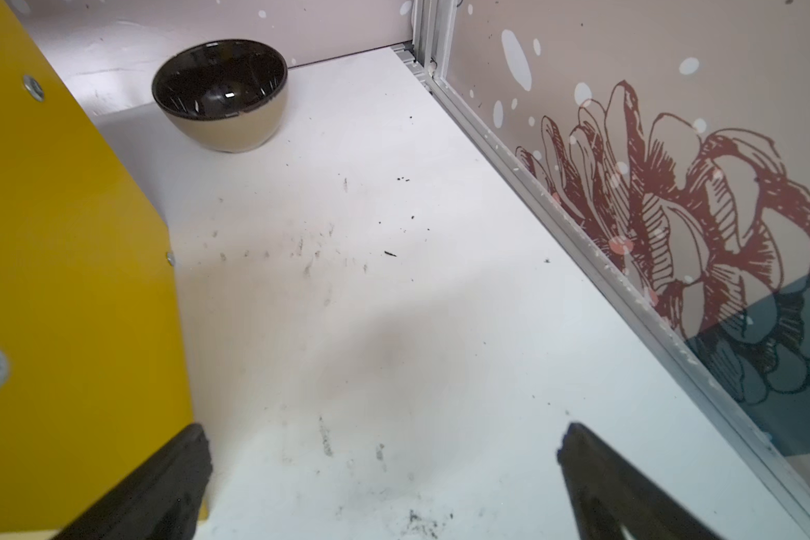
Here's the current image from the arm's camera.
To line the gripper up with the dark bowl near (220, 96), it needs to move 16.4 cm left.
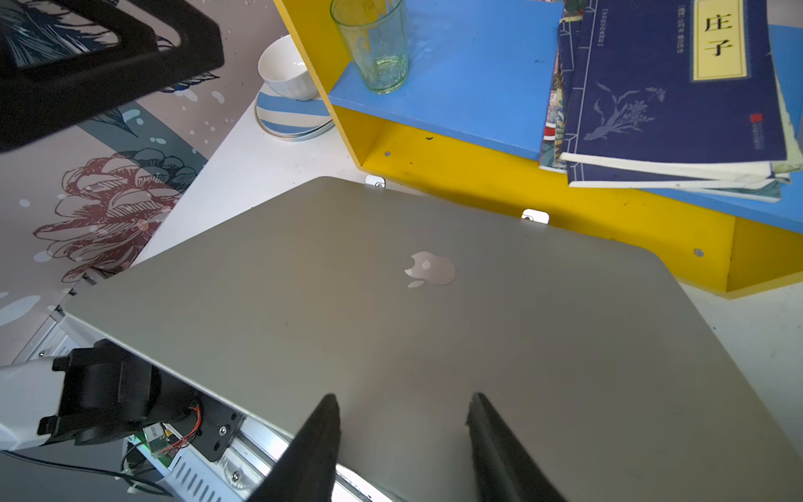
To line the gripper up with the lid near (435, 326), it needs to move 1.5 cm right.
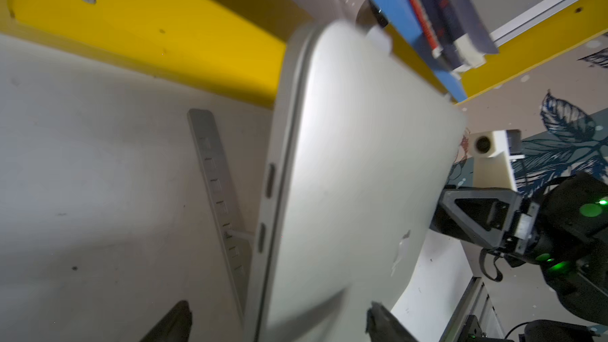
To line the gripper up with the laptop lid near (346, 161), it needs to move 1.9 cm right.
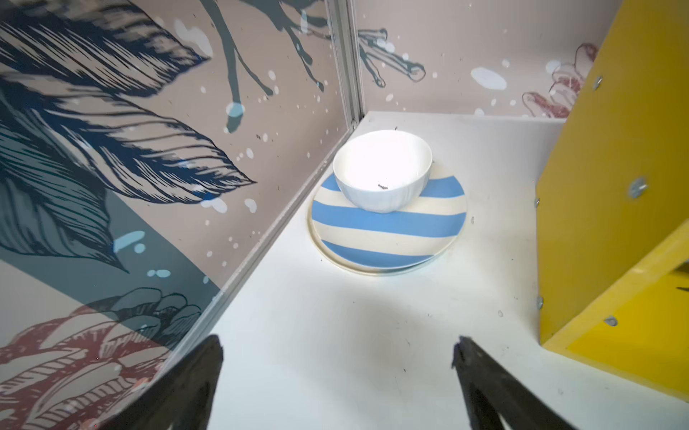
To line the gripper up with the blue-striped plate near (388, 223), it needs to move 6.2 cm right.
